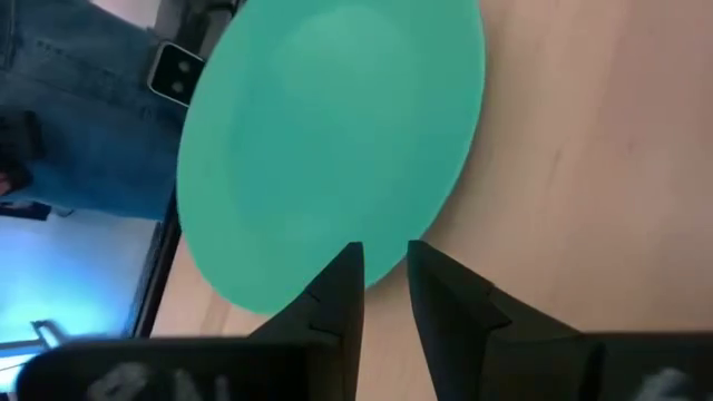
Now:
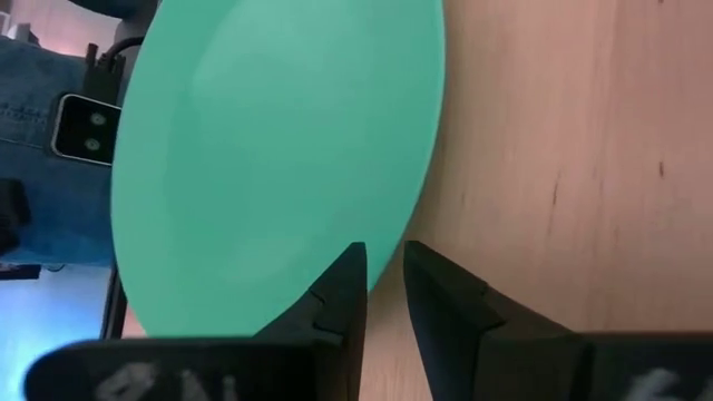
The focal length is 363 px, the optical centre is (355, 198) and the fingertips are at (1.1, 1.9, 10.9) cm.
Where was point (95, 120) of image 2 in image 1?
[182, 67]
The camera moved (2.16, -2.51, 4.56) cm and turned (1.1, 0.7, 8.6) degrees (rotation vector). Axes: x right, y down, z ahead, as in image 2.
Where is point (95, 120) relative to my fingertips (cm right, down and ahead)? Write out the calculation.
Match in image 1: (182, 67)
Lens distortion: small
Without the rotation = (182, 67) rotated by (-1.1, -0.7, -8.6) degrees = (160, 102)
Disparity in x = 160 − 95 = 65 px
Pixels from centre = 160 − 355 = -195 px
Depth = (focal length × move right − pixels from centre × move ahead) / disparity = (363 × 2.16 − (-195) × 4.56) / 65 = (784.08 − (-889.2)) / 65 = 1673.28 / 65 = 25.7 cm
Right of the camera ≈ -18.6 cm
Down from the camera ≈ -5.6 cm
Offset = (right, down, depth) − fingertips = (-18.6, -5.6, 25.7) − (1.1, 1.9, 10.9) = (-19.7, -7.5, 14.8) cm
If I closed now, would that point be between the fingertips? no
